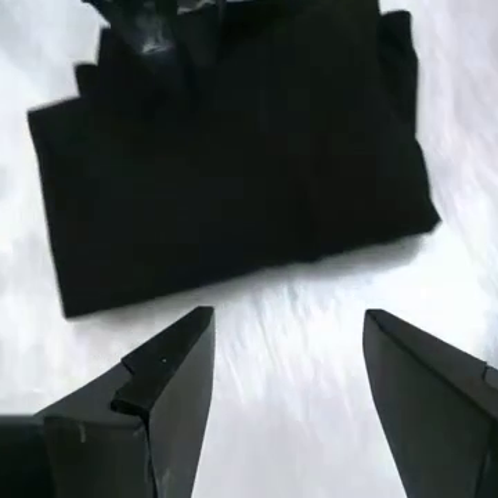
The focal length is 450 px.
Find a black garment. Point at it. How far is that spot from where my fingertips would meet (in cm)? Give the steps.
Where the fingertips would meet: pixel (289, 327), depth: about 10.9 cm
Black garment: pixel (230, 152), depth: about 31.2 cm
Forward = object depth - fingertip depth = 31.2 - 10.9 = 20.3 cm
Right of the fingertips: about -2.1 cm
Down from the fingertips: about -8.7 cm
Distance = sqrt(forward^2 + right^2 + down^2) = sqrt(20.3^2 + (-2.1)^2 + (-8.7)^2) = 22.2 cm
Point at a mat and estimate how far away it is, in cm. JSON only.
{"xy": [241, 187], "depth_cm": 30.5}
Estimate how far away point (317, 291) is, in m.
0.30
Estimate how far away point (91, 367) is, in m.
0.31
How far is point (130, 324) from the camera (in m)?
0.32
